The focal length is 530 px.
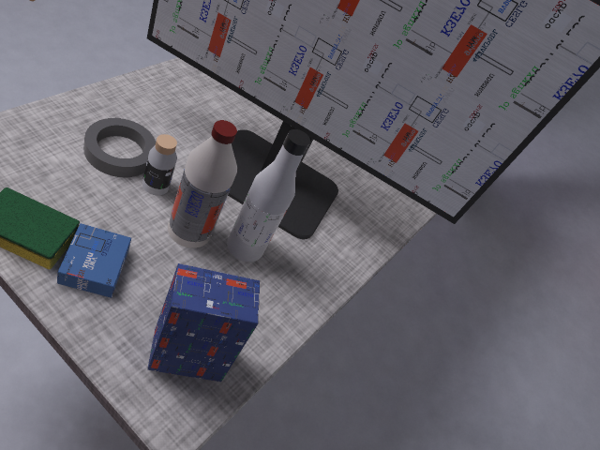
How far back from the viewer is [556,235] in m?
2.491

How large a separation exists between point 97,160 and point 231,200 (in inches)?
8.63

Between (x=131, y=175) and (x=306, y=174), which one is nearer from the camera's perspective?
(x=131, y=175)

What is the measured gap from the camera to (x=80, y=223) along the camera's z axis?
2.320ft

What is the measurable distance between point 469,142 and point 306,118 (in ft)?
0.795

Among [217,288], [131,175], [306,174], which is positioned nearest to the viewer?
[217,288]

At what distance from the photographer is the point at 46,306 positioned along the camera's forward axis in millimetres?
647

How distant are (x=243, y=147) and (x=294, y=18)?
28.0 centimetres

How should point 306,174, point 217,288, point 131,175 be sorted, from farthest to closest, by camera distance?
point 306,174, point 131,175, point 217,288

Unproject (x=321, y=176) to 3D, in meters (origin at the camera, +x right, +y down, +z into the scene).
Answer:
(0.038, -0.089, 0.985)

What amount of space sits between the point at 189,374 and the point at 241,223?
0.223 meters

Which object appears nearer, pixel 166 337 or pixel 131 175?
pixel 166 337

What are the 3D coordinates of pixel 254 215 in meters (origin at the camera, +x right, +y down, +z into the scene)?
(-0.063, -0.014, 0.735)

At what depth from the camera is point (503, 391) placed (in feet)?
5.883

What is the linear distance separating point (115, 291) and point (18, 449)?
73.0 cm

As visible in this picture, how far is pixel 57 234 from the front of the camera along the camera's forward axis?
2.233 ft

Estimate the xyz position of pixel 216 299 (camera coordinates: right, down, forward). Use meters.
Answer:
(-0.090, 0.079, 0.563)

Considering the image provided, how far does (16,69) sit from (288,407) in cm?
152.7

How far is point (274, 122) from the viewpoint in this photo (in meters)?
1.053

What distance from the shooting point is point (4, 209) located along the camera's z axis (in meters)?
0.674

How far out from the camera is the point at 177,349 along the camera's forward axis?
605mm

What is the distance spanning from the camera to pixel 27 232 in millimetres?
667
